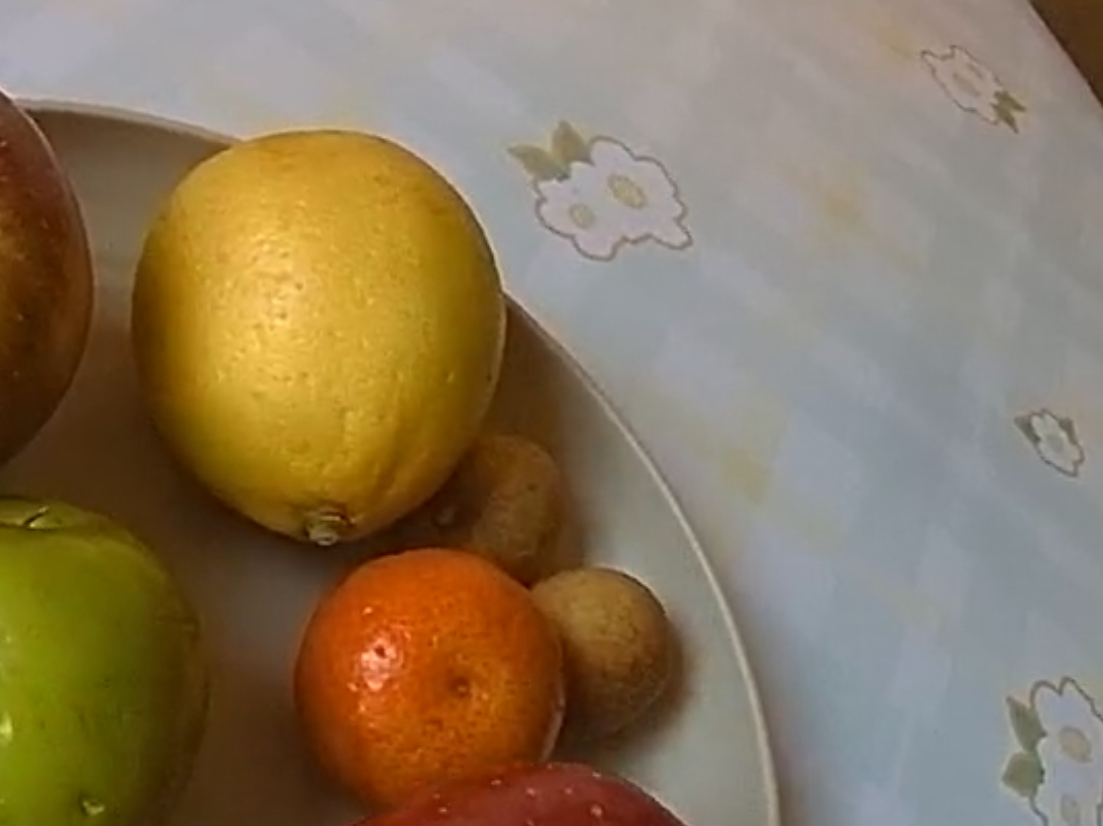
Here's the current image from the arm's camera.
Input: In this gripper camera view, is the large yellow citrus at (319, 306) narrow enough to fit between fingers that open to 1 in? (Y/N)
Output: N
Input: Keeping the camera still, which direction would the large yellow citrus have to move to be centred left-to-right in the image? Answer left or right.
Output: right
